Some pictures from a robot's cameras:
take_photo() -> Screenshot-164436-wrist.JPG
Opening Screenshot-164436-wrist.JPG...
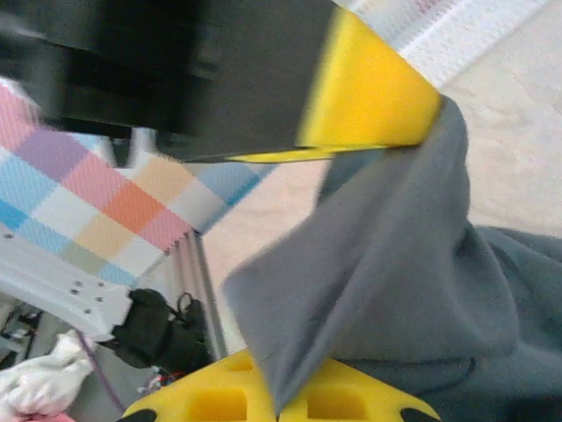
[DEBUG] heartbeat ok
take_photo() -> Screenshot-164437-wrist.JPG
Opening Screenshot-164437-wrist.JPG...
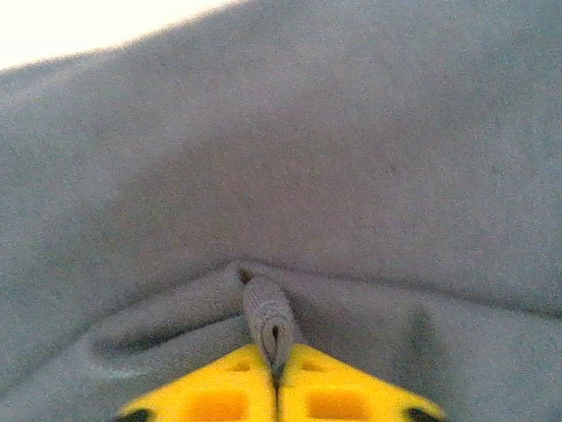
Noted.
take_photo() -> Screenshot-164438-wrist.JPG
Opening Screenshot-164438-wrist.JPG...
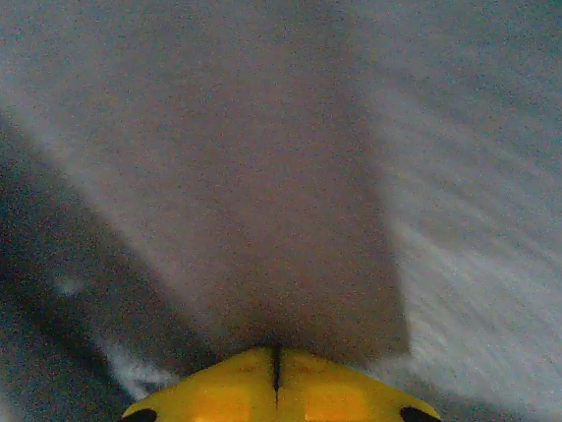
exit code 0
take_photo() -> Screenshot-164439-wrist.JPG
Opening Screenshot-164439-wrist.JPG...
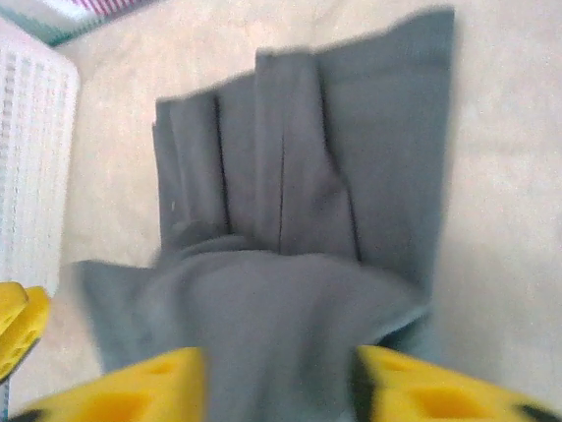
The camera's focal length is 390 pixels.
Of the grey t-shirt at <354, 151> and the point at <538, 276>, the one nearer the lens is the point at <538, 276>.
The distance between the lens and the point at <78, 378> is 16 in.
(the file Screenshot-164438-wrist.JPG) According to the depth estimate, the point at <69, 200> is 3 in from the camera.
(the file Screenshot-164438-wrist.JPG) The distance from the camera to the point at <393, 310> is 3 in.
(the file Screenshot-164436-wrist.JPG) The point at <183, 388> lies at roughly 3 in from the camera.
